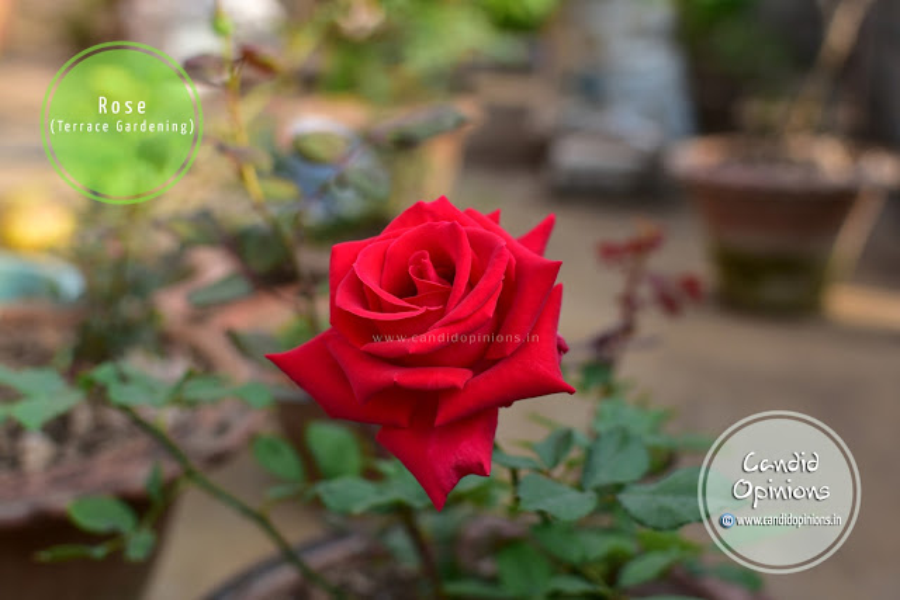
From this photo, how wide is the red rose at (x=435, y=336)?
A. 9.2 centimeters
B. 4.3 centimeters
A. 9.2 centimeters

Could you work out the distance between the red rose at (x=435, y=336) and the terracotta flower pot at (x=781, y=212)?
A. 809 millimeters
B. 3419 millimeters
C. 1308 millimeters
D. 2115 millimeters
C. 1308 millimeters

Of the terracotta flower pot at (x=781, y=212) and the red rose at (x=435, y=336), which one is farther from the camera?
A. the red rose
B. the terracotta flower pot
B. the terracotta flower pot

